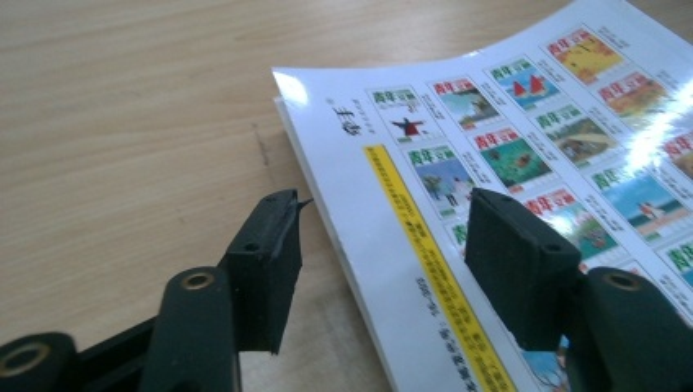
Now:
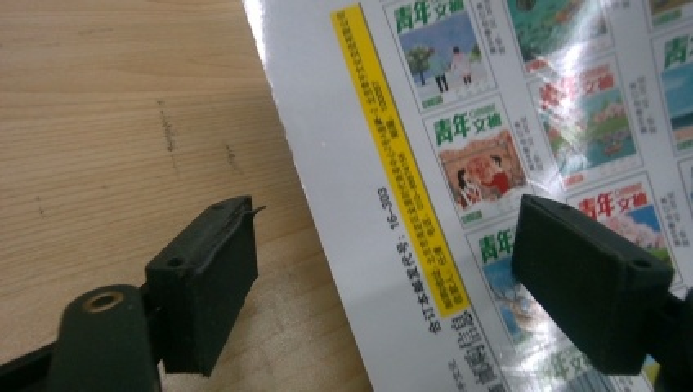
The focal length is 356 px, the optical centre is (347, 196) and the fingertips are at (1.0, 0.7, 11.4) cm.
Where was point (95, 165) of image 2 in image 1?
[213, 182]
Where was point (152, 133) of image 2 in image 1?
[251, 151]
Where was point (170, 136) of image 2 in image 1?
[265, 153]
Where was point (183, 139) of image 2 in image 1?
[275, 154]
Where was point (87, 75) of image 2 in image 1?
[199, 110]
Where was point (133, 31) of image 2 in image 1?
[227, 68]
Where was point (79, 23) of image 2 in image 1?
[189, 68]
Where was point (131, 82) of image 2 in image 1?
[231, 111]
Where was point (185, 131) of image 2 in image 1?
[276, 147]
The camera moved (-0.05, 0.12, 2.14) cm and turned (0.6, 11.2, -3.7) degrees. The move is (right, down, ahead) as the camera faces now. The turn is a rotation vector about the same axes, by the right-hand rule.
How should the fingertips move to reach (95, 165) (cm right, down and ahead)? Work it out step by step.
Match in image 1: (213, 182)
Lens distortion: small, but the parallax is too slight for a reliable depth
Depth ≈ 12.9 cm
Right of the camera = (x − centre x) × depth / focal length = (95 − 347) × 12.9 / 356 = -9.1 cm
Down from the camera = (y − centre y) × depth / focal length = (165 − 196) × 12.9 / 356 = -1.1 cm
From the fingertips = (right, down, depth) − fingertips = (-9.1, -1.1, 12.9) − (1.0, 0.7, 11.4) = (-10.1, -1.8, 1.5) cm
Is that point where the fingertips would close? no
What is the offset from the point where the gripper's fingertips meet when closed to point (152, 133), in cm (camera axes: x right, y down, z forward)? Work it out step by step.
Match in image 1: (251, 151)
Lens distortion: small
Without the rotation = (251, 151) rotated by (-0.6, -11.2, 3.7) degrees = (175, 143)
Disparity in x = 175 − 152 = 23 px
Pixels from centre = 175 − 347 = -172 px
Depth = (focal length × move right − pixels from centre × move ahead) / disparity = (356 × (-0.05) − (-172) × 2.14) / 23 = (-17.8 − (-368.08)) / 23 = 350.28 / 23 = 15.2 cm
Right of the camera = (x − centre x) × depth / focal length = (152 − 347) × 15.2 / 356 = -8.3 cm
Down from the camera = (y − centre y) × depth / focal length = (133 − 196) × 15.2 / 356 = -2.7 cm
From the fingertips = (right, down, depth) − fingertips = (-8.3, -2.7, 15.2) − (1.0, 0.7, 11.4) = (-9.3, -3.4, 3.8) cm
Is that point where the fingertips would close? no
